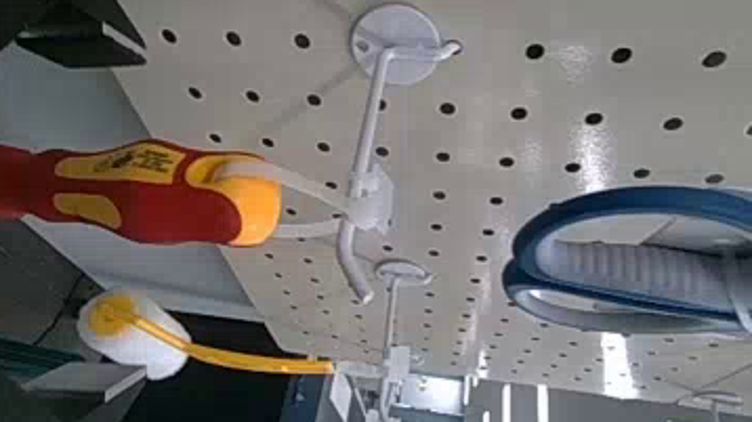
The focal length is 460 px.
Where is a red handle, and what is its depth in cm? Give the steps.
Pixel: (122, 190)
Opposite edges: (127, 237), (131, 143)
Size in pixels = sqrt((131 - 127)**2 + (237 - 143)**2) = 94 px
Real size ~ 2.7 cm
Distance from the camera = focal length * real size / size in pixels = 460 * 2.7 / 94 = 13.2 cm
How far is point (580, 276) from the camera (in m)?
0.114
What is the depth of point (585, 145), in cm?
19.1
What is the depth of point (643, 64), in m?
0.157
